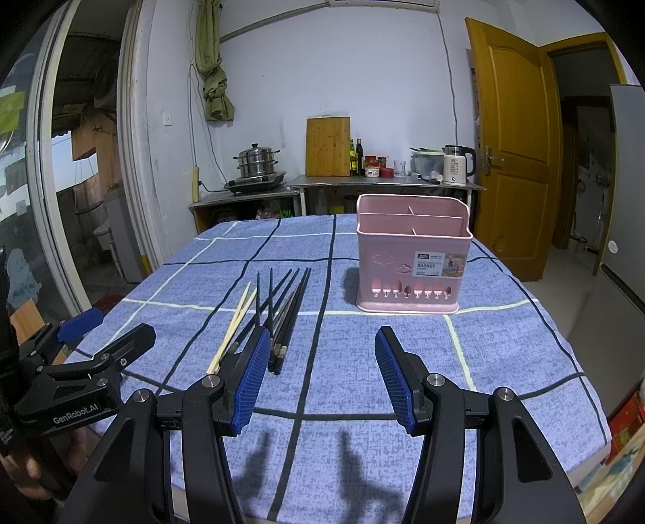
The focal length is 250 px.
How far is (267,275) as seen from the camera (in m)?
0.44

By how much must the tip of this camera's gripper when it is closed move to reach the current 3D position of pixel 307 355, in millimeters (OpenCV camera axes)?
(-15, 57, 135)

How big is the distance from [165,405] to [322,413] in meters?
0.17

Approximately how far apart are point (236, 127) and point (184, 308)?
1747 mm

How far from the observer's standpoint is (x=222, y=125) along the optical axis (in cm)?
158.8

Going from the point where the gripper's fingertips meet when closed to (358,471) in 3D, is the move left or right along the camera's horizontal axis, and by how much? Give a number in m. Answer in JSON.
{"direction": "right", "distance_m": 0.028}

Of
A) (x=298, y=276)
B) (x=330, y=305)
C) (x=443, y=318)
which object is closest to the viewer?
(x=443, y=318)

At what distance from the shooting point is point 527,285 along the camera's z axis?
4.791ft

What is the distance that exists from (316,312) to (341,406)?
5.90 inches

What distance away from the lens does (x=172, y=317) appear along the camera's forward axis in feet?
1.10

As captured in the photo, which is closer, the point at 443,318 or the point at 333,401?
the point at 333,401

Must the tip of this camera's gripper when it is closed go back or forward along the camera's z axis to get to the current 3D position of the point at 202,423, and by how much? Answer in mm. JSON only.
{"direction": "back", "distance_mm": 74}

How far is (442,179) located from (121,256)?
2518mm

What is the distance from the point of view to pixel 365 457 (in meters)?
0.15

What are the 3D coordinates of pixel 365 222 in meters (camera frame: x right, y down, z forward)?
(0.059, -0.064, 0.318)

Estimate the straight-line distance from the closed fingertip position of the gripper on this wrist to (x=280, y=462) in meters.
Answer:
0.12

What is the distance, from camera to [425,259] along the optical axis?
28.0cm

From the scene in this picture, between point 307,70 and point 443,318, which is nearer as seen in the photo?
point 443,318

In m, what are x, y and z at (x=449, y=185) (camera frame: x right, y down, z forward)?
(0.717, -0.478, 1.185)

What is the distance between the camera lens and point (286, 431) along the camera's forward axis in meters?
0.18

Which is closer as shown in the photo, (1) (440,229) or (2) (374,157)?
(1) (440,229)

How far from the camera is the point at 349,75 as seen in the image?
53.19 inches

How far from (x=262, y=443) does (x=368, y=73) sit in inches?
77.60

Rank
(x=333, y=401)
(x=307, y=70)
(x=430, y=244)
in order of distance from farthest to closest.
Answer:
(x=307, y=70), (x=430, y=244), (x=333, y=401)

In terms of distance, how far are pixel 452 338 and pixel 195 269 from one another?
48.3 centimetres

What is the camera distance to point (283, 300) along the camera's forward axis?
0.36m

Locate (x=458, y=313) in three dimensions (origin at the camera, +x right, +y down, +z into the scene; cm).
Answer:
(18.8, 5.7, 29.7)
